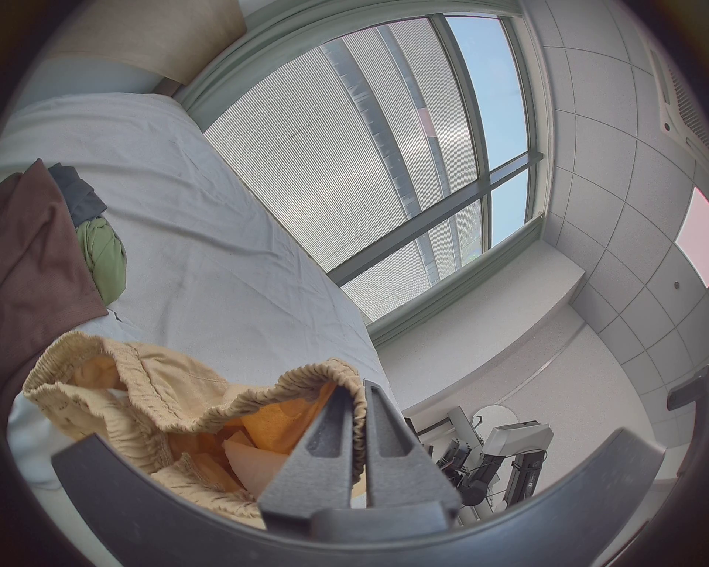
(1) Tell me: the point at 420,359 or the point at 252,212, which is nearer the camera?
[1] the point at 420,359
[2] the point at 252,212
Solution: 2
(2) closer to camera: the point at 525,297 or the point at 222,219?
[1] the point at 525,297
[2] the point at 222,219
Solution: 2
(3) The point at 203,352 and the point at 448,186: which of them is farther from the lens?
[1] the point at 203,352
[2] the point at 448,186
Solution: 2
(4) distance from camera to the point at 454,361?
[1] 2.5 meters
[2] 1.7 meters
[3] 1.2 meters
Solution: 2
